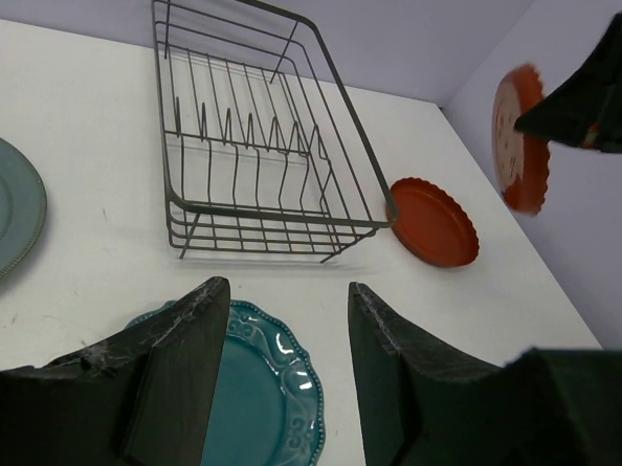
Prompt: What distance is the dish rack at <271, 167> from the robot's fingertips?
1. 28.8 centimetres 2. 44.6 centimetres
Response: 2

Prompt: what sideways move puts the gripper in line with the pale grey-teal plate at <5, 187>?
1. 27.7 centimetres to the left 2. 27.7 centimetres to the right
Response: 1

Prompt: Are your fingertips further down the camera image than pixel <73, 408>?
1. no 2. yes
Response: 1

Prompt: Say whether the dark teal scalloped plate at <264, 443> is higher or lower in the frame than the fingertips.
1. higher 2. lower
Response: 2

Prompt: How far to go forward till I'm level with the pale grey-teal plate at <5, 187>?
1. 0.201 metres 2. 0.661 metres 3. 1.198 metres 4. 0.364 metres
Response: 1

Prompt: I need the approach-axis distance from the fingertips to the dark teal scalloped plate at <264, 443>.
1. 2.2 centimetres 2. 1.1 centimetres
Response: 2

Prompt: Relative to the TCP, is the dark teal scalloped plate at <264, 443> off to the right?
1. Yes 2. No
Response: 2

